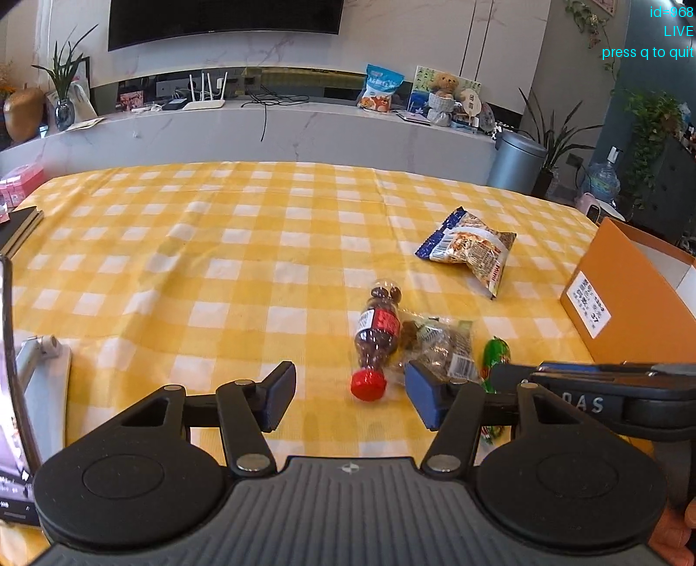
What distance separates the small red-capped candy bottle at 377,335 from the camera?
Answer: 208 millimetres.
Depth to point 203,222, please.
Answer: 328 millimetres.
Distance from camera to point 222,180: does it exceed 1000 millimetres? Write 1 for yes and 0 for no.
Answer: 0
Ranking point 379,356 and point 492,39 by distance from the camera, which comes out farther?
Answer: Point 492,39.
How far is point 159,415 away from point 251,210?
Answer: 317 millimetres.
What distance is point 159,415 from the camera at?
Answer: 78 millimetres.
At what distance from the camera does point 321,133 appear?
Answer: 1359 millimetres.
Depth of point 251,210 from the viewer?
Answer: 361 millimetres.
